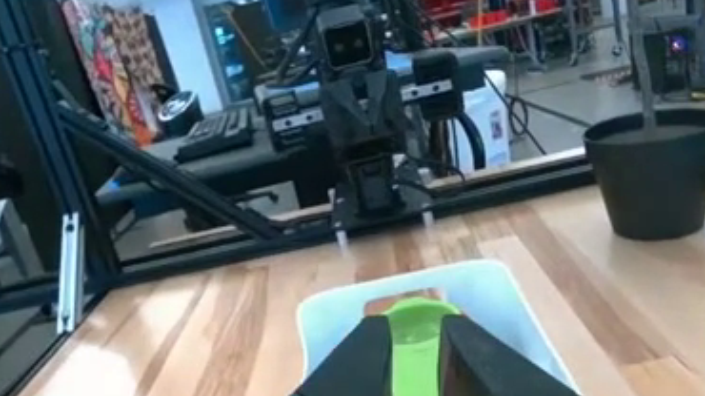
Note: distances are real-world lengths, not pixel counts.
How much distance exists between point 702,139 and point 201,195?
526mm

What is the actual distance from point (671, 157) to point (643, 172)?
0.026m

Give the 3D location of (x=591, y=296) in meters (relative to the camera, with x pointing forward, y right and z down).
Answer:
(0.483, 0.189, 0.078)

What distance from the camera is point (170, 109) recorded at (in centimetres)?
172.9

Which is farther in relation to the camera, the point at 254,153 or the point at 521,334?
the point at 254,153

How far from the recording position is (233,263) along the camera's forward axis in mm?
754

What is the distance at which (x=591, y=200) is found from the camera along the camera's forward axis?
2.224 feet

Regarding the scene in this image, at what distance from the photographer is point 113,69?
183.58 inches

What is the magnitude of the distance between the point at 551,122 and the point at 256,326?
11.134 ft

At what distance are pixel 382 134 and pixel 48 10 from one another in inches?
157.25

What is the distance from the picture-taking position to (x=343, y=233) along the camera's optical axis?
0.733 m

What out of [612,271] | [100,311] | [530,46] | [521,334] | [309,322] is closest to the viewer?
[521,334]

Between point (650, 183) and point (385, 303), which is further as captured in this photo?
point (650, 183)

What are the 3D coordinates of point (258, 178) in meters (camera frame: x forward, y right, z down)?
(1.053, -0.160, -0.032)

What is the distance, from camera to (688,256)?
0.508 meters

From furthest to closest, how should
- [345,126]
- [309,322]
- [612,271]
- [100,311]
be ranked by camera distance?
[100,311], [345,126], [612,271], [309,322]

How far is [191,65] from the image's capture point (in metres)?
4.640

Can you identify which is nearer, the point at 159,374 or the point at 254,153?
the point at 159,374

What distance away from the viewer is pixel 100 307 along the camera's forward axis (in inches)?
28.20

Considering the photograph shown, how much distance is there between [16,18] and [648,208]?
673mm

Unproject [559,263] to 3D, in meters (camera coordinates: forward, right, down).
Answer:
(0.553, 0.186, 0.060)

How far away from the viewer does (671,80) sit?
12.926ft

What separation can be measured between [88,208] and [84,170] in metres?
0.045
